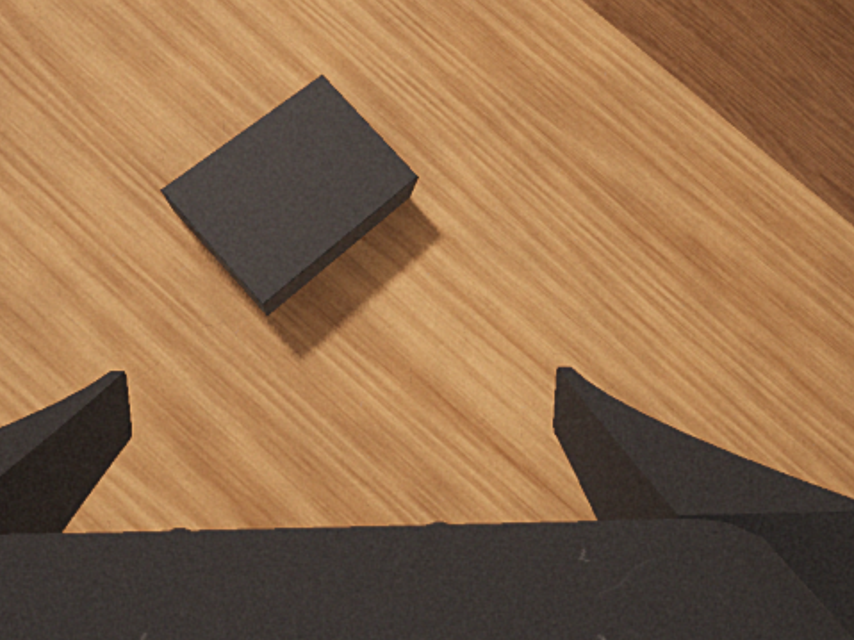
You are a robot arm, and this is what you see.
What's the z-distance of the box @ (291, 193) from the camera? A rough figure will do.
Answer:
27 cm
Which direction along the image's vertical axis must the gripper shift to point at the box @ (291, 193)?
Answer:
up
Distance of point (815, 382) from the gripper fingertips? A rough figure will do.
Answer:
28 cm
